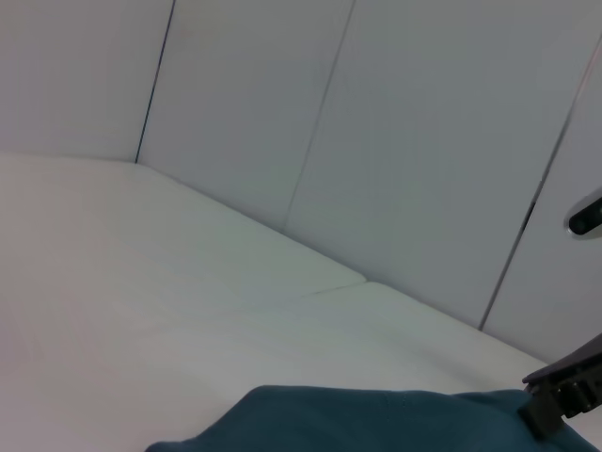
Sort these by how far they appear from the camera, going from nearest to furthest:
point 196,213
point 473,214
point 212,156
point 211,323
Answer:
point 211,323 → point 473,214 → point 196,213 → point 212,156

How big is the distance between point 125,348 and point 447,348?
43.2cm

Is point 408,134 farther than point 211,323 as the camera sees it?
Yes

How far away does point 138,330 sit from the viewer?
53.5 cm

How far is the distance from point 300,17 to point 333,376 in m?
0.70

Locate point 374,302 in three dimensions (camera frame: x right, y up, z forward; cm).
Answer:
(11.8, -10.7, 84.2)

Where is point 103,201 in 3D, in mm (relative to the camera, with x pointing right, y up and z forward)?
(-300, 46, 905)

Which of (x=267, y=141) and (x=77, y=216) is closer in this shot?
(x=77, y=216)

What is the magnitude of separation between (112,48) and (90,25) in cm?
6.3

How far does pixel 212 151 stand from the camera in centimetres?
115.2

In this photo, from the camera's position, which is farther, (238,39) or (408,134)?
(238,39)

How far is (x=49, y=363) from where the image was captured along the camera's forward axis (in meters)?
0.44

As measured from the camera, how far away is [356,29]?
979 mm

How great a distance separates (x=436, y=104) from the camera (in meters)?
0.91

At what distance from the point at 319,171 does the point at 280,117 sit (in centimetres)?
13.1

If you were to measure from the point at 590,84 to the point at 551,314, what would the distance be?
0.33 meters

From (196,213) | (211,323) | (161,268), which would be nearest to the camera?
(211,323)

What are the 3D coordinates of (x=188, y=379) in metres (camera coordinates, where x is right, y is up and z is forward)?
(-0.089, -0.125, 0.480)

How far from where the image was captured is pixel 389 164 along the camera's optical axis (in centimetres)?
95.6

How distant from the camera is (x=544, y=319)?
0.84 m

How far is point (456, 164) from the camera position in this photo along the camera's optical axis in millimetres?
898

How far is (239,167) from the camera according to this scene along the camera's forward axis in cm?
112.1

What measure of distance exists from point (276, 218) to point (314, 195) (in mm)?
95
